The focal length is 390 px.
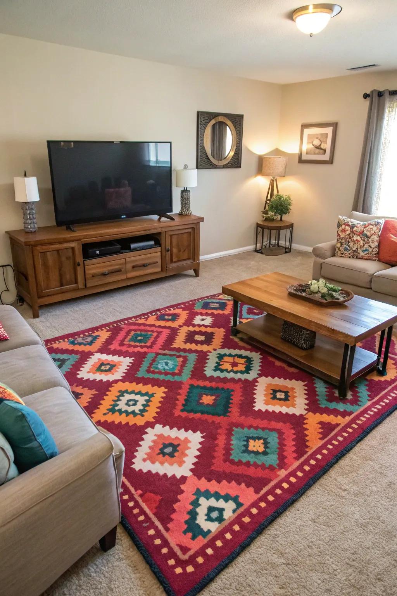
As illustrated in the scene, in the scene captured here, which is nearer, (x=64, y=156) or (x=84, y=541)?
(x=84, y=541)

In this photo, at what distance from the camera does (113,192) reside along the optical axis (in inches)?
159

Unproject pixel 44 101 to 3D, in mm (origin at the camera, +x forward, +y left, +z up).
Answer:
(3672, 1437, 1823)

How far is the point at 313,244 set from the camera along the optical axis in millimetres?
5887

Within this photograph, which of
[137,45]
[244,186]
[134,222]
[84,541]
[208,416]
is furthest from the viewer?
[244,186]

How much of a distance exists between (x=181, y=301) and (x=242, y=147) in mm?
2714

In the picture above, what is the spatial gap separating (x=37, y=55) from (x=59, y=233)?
1572mm

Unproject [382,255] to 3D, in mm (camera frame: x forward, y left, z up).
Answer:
(3820, -1781, 407)

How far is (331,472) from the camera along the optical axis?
6.29 feet

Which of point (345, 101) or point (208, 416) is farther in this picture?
point (345, 101)

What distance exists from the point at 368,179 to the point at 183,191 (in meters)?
2.32

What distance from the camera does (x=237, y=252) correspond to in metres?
5.89

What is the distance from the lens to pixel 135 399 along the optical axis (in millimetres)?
2459

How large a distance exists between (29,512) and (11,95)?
3.56 metres

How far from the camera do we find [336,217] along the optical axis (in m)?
5.48

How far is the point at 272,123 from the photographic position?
5785 mm

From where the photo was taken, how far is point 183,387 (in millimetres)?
2594

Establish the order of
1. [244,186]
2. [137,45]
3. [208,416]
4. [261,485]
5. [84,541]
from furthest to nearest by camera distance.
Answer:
[244,186] → [137,45] → [208,416] → [261,485] → [84,541]

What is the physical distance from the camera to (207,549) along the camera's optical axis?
154cm

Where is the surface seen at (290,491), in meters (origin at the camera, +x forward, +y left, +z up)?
(1.80, -0.42, -0.88)

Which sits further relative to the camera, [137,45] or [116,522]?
[137,45]

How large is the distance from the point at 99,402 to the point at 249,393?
0.94m

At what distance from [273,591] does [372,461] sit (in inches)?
34.6
